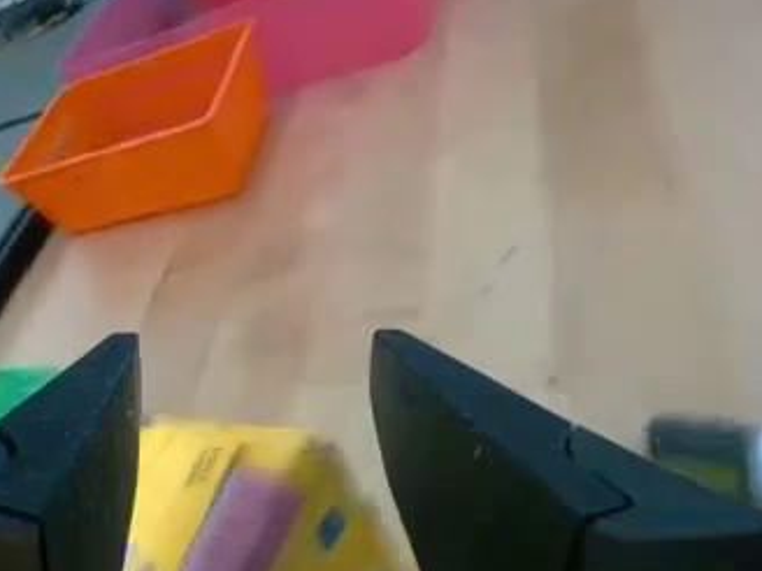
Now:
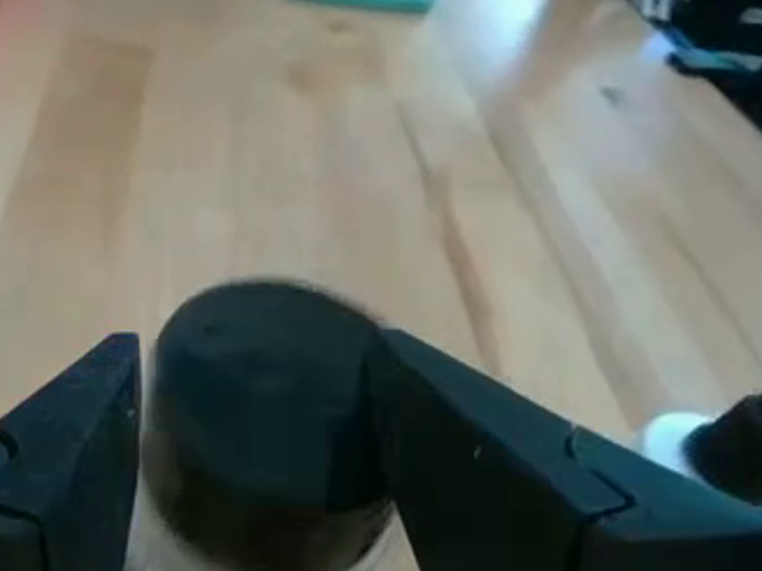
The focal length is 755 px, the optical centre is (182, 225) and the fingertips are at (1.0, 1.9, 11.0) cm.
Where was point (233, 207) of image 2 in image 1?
out of view
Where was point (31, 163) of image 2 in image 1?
[552, 143]
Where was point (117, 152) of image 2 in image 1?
[642, 100]
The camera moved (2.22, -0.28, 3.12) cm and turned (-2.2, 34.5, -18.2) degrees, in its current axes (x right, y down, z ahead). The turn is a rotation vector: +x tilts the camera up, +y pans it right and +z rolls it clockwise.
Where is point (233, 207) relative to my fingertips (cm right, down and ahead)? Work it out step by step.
Same point in image 1: out of view, so can't triangulate
Depth by eye: about 32.3 cm
Right of the camera = (x - centre x) * depth / focal length = (233 - 182) * 32.3 / 755 = 2.2 cm
Down from the camera = (y - centre y) * depth / focal length = (207 - 225) * 32.3 / 755 = -0.8 cm
Offset = (right, down, depth) - fingertips = (2.2, -0.8, 32.3) - (1.0, 1.9, 11.0) = (1.2, -2.7, 21.3) cm
Between the fingers? no
